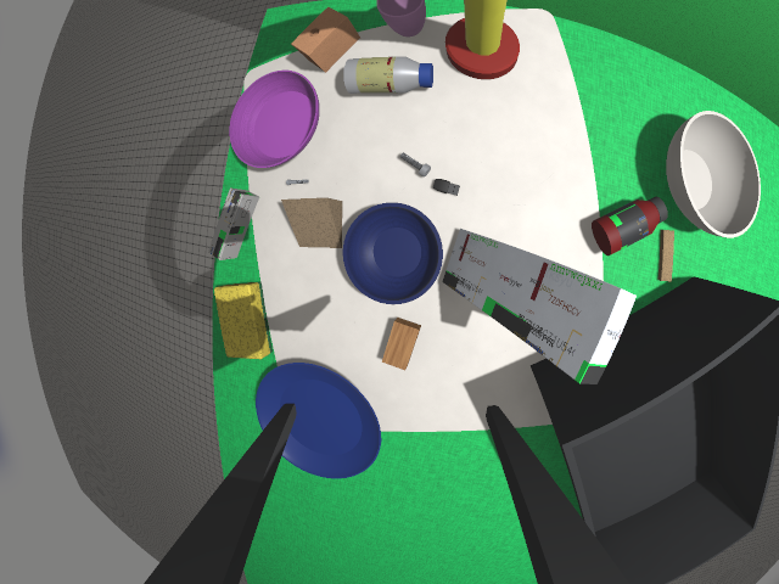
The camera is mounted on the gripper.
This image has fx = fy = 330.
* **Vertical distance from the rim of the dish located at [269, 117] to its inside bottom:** 3.3 cm
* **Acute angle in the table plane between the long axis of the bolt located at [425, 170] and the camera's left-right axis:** 36°
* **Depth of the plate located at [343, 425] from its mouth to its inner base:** 1.9 cm
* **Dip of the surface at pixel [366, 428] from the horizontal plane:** 26°
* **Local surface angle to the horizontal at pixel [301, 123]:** 0°
